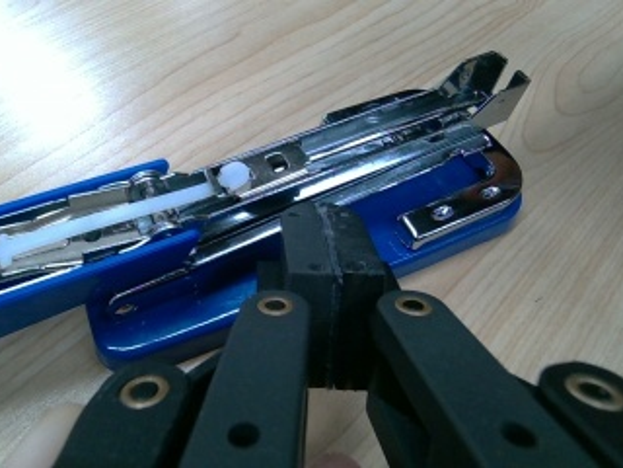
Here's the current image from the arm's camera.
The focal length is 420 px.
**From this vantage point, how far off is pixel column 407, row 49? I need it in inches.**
7.6

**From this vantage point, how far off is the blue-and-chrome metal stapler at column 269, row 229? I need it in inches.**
4.1

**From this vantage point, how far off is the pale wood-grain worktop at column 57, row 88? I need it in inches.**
6.2

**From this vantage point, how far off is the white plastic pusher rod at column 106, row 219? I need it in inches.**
3.5

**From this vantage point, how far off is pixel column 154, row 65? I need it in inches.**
6.7

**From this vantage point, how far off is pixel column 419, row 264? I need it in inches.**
4.9

